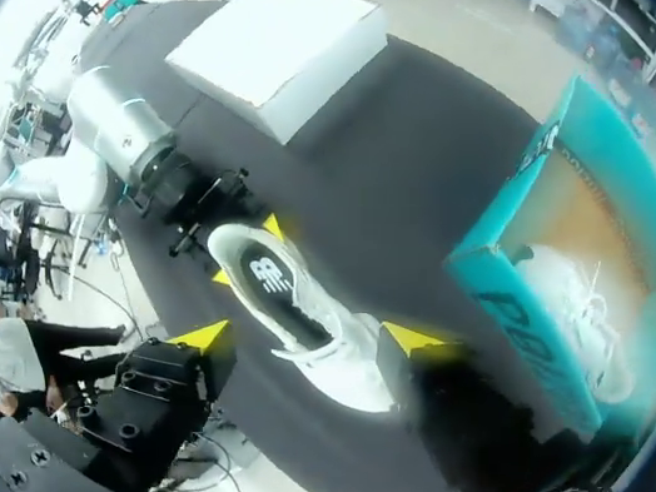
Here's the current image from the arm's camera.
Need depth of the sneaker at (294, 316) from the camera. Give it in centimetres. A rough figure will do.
32 centimetres.
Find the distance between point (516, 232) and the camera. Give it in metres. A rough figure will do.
The depth is 0.29 metres.
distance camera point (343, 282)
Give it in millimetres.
345 millimetres or so.
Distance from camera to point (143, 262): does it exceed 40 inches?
No
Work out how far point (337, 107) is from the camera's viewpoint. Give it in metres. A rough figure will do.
Close to 0.39 metres.
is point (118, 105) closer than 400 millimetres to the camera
Yes
